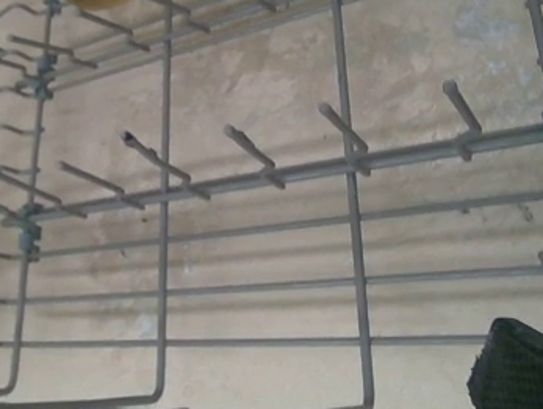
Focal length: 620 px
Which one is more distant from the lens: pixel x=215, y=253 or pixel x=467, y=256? Of pixel x=215, y=253 and pixel x=467, y=256, the more remote from the camera is pixel x=215, y=253.
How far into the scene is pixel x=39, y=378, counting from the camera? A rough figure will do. The picture puts pixel x=39, y=378 at a depth of 402 mm.
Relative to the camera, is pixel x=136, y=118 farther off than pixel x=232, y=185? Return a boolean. true
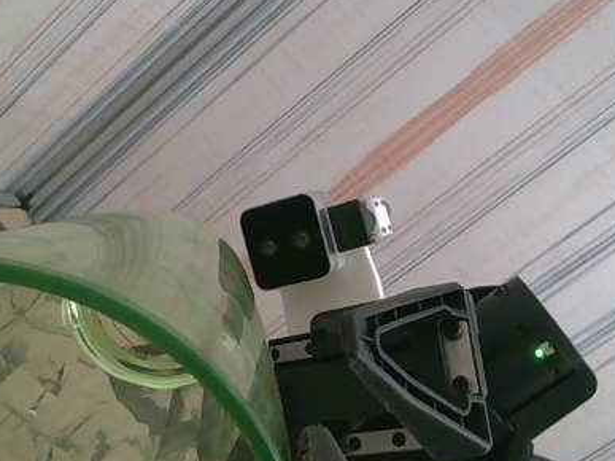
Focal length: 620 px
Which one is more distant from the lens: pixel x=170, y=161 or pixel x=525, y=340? Of pixel x=170, y=161 and pixel x=525, y=340, the more remote from the camera is pixel x=170, y=161.
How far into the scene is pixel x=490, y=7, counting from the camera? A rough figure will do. The picture puts pixel x=490, y=7 at a depth of 709 mm.
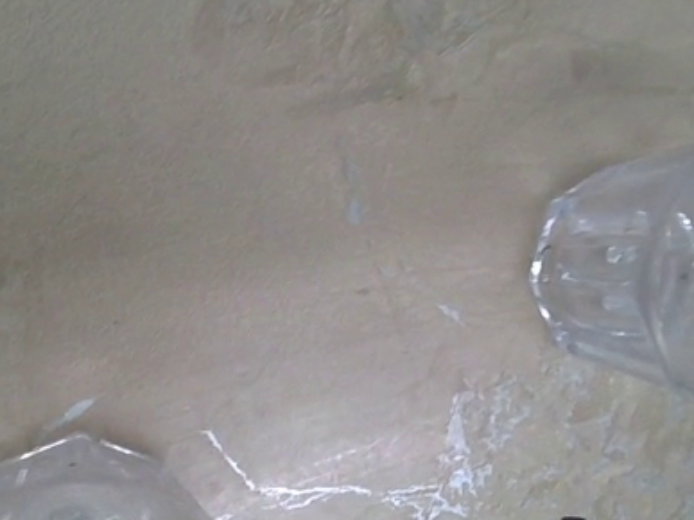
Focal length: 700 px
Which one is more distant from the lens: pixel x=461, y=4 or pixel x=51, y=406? Of pixel x=461, y=4 and pixel x=51, y=406, the more remote from the camera is pixel x=461, y=4.
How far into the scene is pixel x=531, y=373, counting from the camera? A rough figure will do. The picture puts pixel x=531, y=373 at a depth of 233 mm.
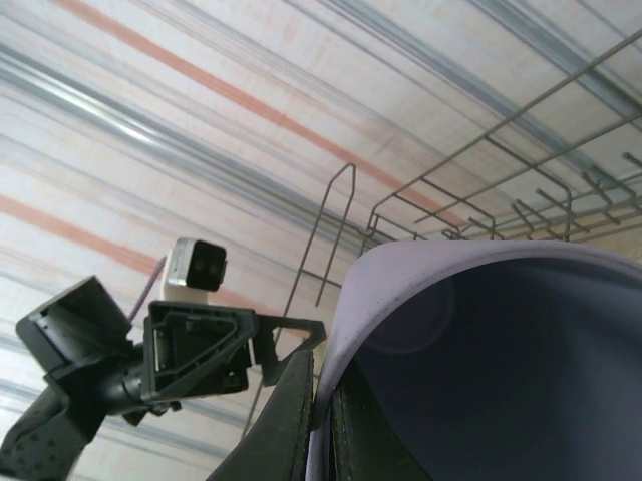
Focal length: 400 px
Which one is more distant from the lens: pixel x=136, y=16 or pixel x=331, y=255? Of pixel x=136, y=16 and pixel x=331, y=255, the more remote from the camera is pixel x=331, y=255.
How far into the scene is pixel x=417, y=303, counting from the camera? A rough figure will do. The picture puts pixel x=417, y=303 at a depth of 193 mm.
